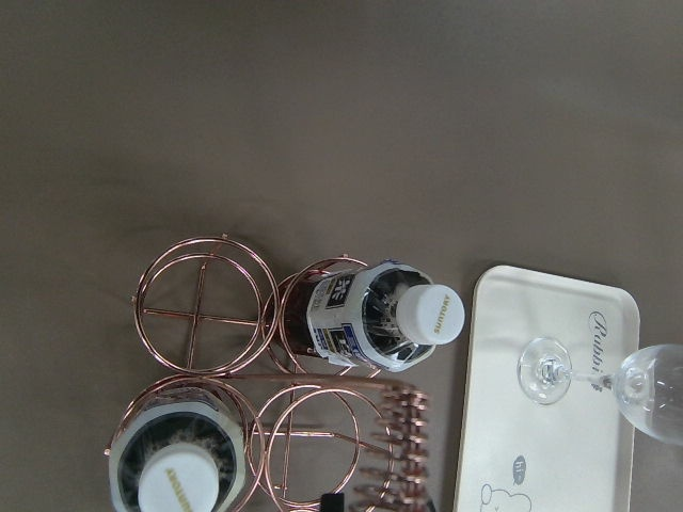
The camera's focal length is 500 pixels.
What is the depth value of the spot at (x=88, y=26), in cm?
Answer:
Approximately 39.6 centimetres.
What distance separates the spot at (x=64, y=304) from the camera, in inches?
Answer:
That's 14.8 inches.
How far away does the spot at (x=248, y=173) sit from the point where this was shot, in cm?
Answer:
That's 43.2 centimetres.
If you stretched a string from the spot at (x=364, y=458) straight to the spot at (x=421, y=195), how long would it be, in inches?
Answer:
Just about 10.0 inches.
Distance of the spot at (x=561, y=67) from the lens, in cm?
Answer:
Maybe 56.9 centimetres.
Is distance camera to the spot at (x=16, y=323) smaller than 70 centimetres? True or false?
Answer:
True.
